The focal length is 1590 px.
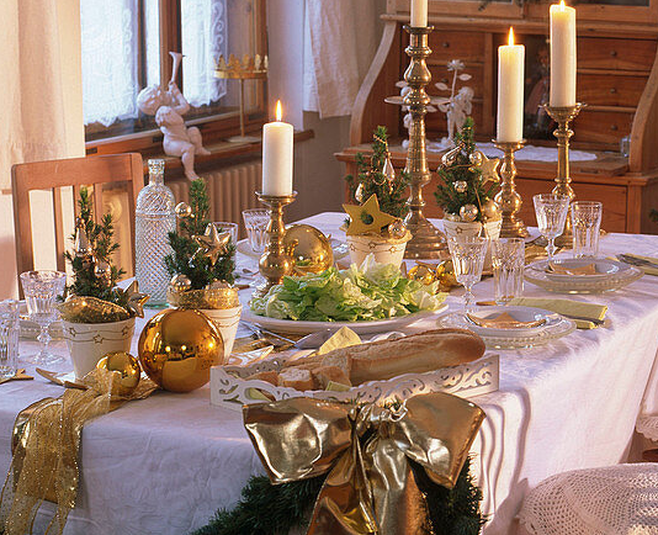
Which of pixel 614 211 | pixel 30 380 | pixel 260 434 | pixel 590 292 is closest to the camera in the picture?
pixel 260 434

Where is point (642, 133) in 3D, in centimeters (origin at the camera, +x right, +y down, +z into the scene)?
(86, -37, 433)

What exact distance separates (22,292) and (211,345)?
48cm

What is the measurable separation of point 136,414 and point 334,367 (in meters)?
0.27

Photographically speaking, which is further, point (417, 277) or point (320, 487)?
point (417, 277)

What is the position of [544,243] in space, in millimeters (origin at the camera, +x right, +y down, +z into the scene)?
(413, -46, 3040)

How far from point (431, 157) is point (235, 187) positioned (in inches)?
27.5

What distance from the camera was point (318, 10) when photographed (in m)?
4.92

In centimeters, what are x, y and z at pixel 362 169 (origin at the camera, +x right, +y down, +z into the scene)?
(6, -17, 276)

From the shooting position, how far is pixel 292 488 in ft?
6.39

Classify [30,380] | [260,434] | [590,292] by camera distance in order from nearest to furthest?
1. [260,434]
2. [30,380]
3. [590,292]

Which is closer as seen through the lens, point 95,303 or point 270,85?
point 95,303

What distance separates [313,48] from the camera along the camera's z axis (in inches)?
195

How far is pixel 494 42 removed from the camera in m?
4.85

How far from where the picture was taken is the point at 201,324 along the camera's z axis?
2171 mm

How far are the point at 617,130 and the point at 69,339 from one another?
2771 mm

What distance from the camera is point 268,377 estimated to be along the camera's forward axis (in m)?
2.07

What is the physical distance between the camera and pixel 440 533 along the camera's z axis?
1.98 metres

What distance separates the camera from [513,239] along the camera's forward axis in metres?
2.78

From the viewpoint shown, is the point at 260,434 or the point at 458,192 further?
the point at 458,192

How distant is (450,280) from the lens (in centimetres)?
279

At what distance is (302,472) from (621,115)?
9.66ft

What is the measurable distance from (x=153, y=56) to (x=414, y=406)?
2.88 m
